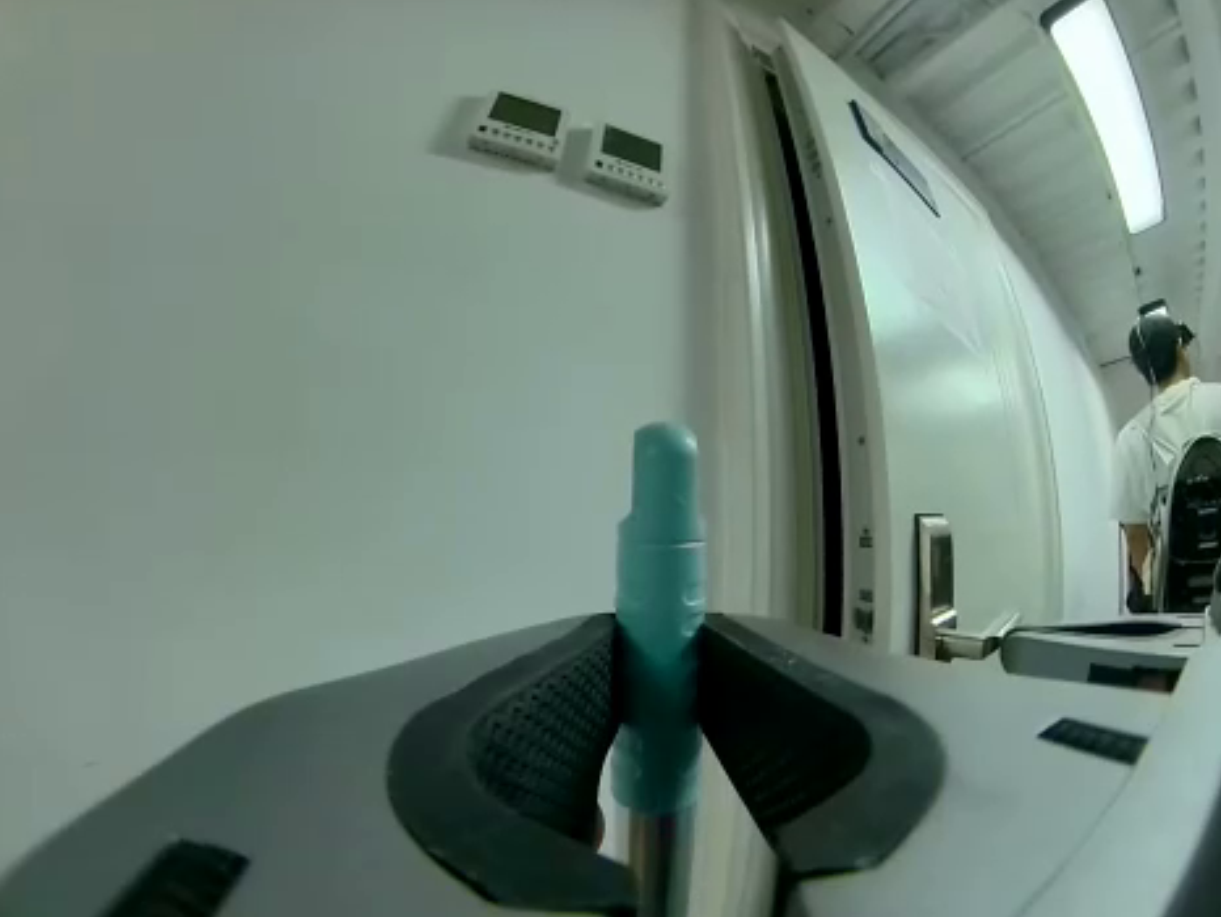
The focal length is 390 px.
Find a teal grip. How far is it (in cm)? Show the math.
Location: (664, 538)
Edge pixels: (620, 618), (702, 620)
Apparent span = sqrt((702 - 620)^2 + (620 - 618)^2) = 82 px
Real span: about 2.1 cm
Distance from the camera = focal length * real span / apparent span = 390 * 2.1 / 82 = 10.0 cm
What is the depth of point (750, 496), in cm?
33.4
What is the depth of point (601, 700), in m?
0.085
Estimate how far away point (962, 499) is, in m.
0.433
